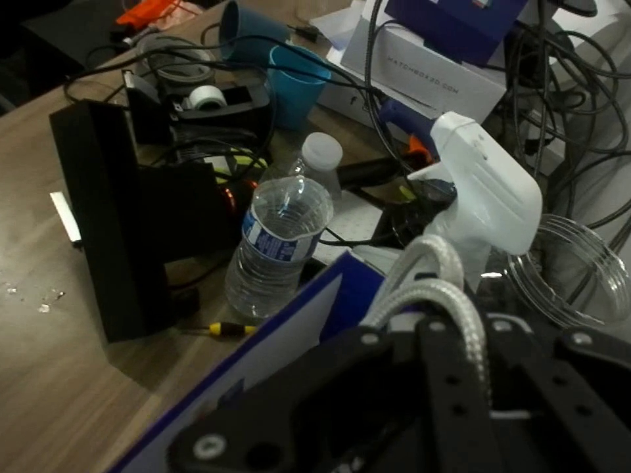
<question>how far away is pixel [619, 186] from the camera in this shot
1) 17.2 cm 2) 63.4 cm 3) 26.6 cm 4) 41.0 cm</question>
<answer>2)</answer>
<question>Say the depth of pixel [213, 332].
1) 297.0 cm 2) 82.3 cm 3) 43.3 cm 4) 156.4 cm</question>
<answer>3)</answer>
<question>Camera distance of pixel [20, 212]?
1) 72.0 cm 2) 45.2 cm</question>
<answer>2)</answer>
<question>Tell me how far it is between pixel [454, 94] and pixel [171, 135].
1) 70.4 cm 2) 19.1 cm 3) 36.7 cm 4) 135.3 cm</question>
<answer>3)</answer>
